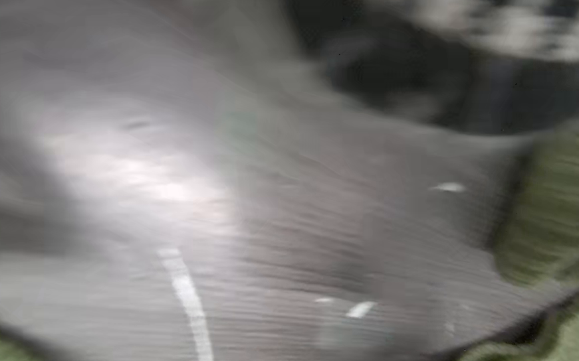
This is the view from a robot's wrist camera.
From the viewpoint of this photo, the surface at (101, 260) is 12cm away.
The photo places the surface at (230, 103) at a depth of 11cm.
The camera sees the surface at (140, 190) at a depth of 11cm.
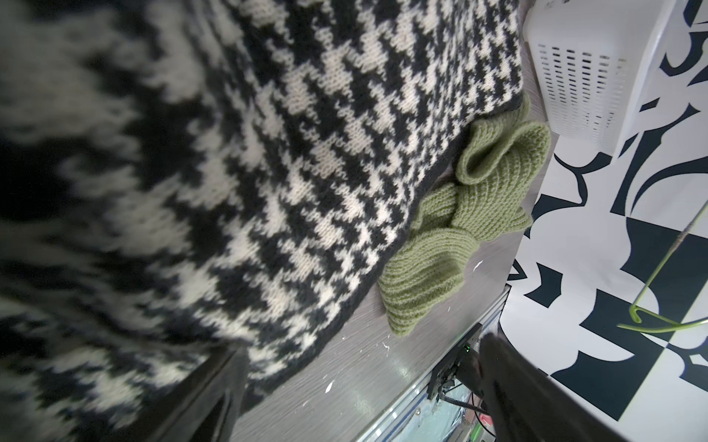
From the viewpoint of this photo, the surface at (534, 241) is 64cm away.
The photo places the surface at (615, 393) at a depth of 56cm.
The camera sees the surface at (642, 301) at a depth of 51cm.
